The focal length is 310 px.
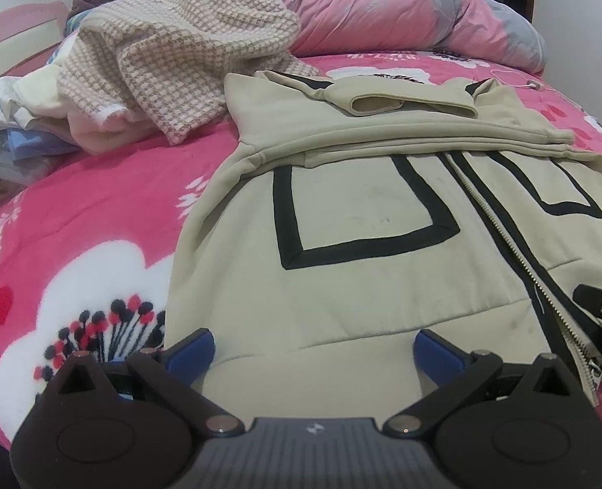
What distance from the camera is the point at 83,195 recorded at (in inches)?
11.36

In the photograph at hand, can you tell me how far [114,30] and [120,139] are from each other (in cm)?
15.5

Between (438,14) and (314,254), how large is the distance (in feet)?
2.45

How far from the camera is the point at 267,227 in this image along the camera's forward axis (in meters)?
0.21

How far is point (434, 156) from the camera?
0.879 feet

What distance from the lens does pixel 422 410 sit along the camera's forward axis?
0.06 metres

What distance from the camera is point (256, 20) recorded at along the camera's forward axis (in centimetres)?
41.4

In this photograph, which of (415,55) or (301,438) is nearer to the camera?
(301,438)

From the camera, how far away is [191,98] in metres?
0.34

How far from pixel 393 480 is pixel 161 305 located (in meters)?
0.17

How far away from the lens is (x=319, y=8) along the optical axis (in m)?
0.50

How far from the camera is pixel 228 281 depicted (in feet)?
0.59

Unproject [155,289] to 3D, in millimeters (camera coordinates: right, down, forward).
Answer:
(-97, 29, 188)

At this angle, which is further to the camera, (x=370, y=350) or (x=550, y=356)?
(x=370, y=350)

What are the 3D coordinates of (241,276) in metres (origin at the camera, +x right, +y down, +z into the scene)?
(-0.036, 0.019, 0.181)

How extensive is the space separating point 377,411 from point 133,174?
324 mm
